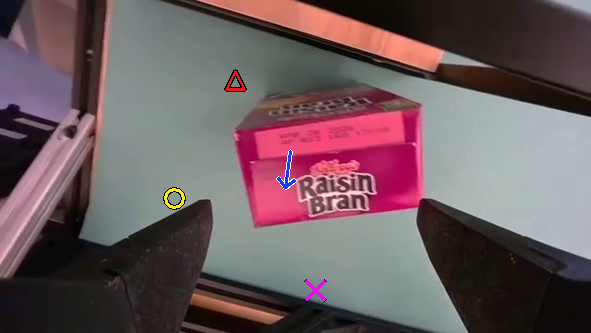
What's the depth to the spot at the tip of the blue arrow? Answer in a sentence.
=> Looking through the camera, the spot at the tip of the blue arrow is about 12.1 centimeters away.
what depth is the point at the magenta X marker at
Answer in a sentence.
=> Seen from the camera, the point at the magenta X marker lies at a depth of 30.6 centimeters.
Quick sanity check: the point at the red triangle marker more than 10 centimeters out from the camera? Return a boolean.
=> true
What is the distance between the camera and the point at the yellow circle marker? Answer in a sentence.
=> The depth of the point at the yellow circle marker is 27.3 centimeters.
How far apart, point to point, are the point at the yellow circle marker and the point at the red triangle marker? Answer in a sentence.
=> The Euclidean distance from the point at the yellow circle marker to the point at the red triangle marker measures 12.1 centimeters.
